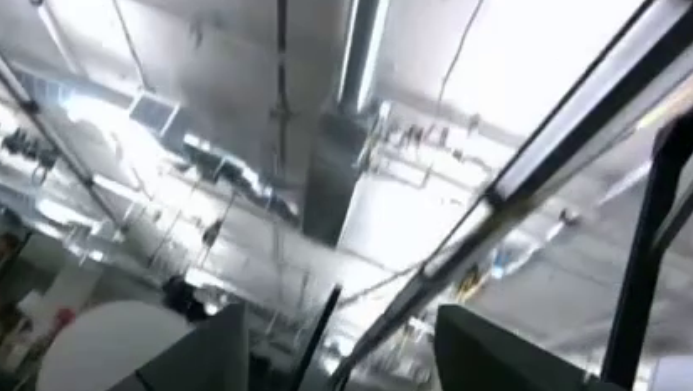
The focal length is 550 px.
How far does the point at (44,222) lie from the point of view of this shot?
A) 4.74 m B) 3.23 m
A) 4.74 m
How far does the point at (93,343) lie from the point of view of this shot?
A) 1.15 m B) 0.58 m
B) 0.58 m
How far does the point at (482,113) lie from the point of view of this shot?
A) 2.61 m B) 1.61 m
A) 2.61 m
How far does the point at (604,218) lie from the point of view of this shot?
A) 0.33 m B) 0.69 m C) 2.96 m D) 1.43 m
C) 2.96 m
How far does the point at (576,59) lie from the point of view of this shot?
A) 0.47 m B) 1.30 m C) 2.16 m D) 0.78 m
C) 2.16 m
